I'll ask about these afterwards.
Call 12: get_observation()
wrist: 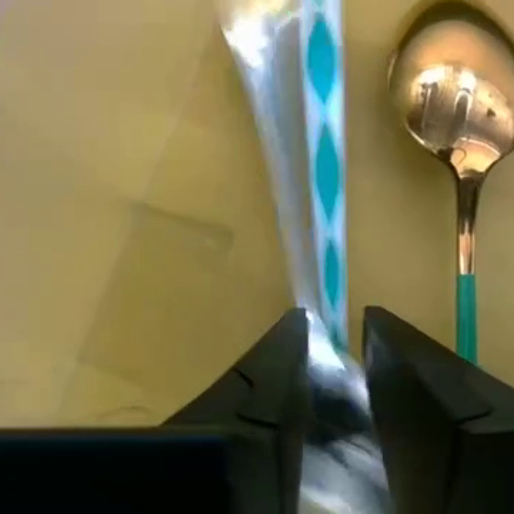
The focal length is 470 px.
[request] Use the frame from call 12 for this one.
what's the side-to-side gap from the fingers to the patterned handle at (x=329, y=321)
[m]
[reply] 0.002 to the left
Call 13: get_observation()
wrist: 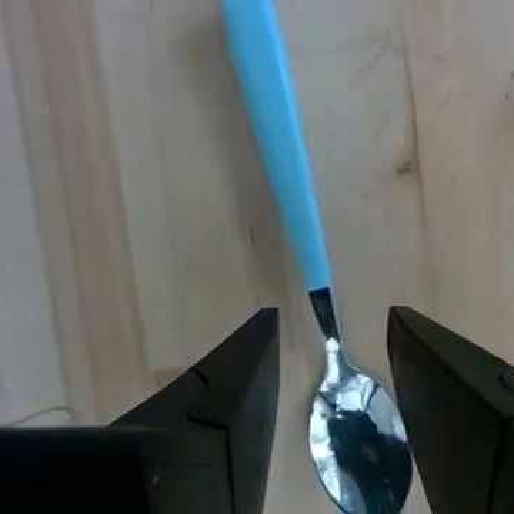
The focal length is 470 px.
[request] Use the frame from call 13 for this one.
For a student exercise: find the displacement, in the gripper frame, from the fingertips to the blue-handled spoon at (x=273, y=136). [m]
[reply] 0.018 to the left, 0.041 up, 0.041 forward
